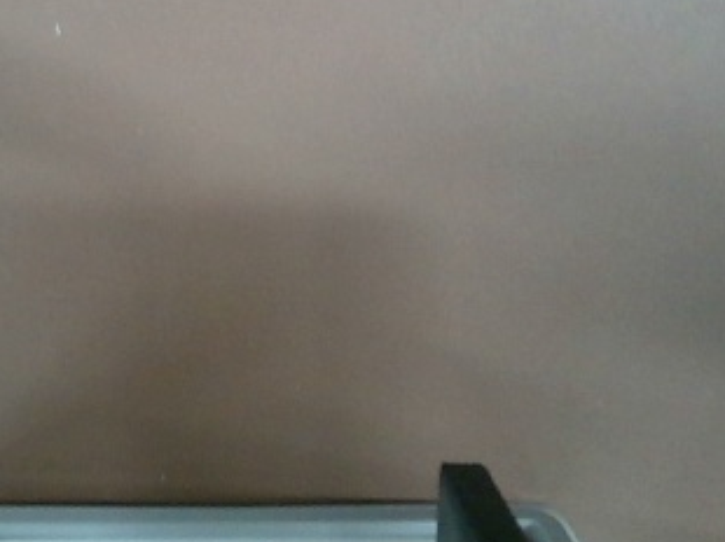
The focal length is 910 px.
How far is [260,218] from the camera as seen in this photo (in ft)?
1.16

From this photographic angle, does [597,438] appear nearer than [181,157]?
No

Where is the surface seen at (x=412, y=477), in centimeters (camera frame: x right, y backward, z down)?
(2.0, -42.1, 9.1)

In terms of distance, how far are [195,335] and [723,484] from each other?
249 millimetres

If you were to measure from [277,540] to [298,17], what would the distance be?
0.738ft

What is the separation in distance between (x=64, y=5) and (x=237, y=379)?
0.17 metres

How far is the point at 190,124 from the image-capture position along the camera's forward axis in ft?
1.09

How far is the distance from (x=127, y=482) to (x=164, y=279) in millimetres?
102

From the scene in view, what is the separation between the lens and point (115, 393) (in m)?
0.38

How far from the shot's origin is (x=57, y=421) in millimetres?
382

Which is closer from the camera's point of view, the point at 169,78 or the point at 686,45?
the point at 169,78

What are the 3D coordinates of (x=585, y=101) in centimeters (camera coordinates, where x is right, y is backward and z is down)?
(8.3, -35.2, -6.5)

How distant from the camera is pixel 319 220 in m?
0.36

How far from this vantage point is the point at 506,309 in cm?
38.8

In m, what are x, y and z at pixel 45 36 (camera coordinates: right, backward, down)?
(-0.114, -0.308, -0.084)

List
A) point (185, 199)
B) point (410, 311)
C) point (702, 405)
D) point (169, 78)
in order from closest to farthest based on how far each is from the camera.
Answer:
point (169, 78), point (185, 199), point (410, 311), point (702, 405)

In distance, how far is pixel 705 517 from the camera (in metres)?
0.45

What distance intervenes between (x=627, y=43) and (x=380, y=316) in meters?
0.14

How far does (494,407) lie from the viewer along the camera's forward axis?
1.344ft

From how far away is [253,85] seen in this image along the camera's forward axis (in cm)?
32.9

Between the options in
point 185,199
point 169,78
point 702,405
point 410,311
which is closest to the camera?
point 169,78

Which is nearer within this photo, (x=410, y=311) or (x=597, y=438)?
(x=410, y=311)

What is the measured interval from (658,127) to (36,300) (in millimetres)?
252
